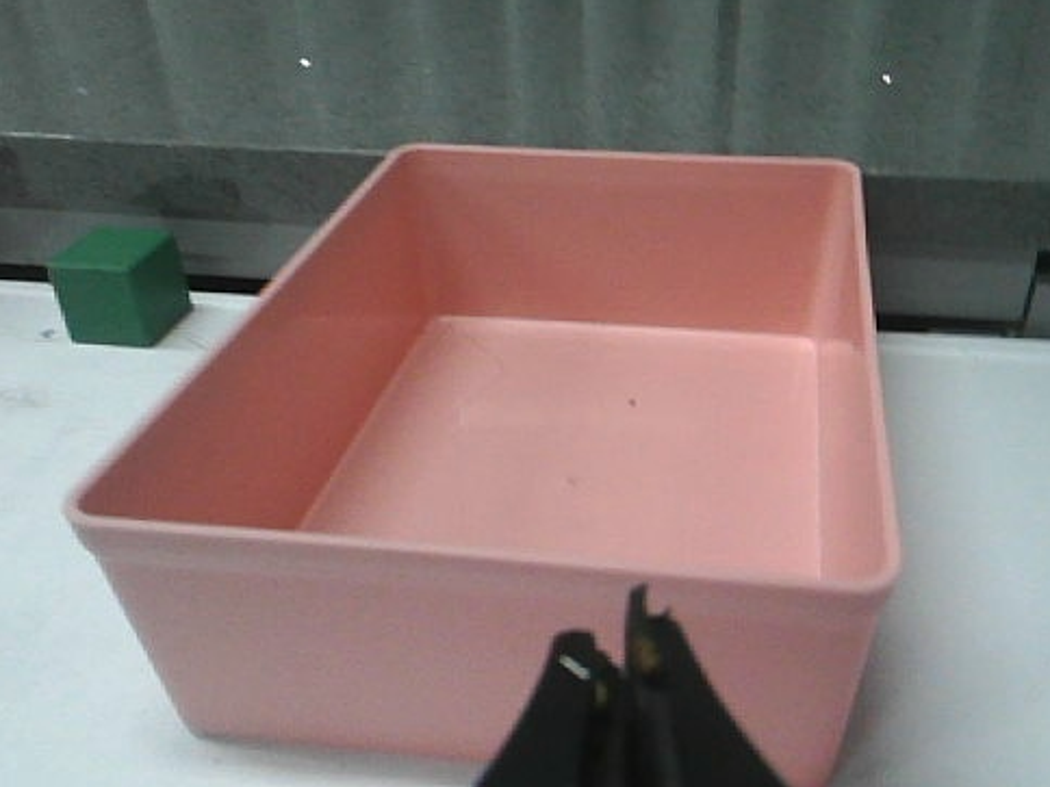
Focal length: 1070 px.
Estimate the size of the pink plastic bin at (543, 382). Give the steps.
Real size ~ 23.8 cm
Edge pixels: (157, 413), (889, 482)
Size in pixels = sqrt((889 - 157)**2 + (482 - 413)**2) = 735 px
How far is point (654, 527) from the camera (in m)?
0.453
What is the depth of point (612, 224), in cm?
56.0
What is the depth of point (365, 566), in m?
0.300
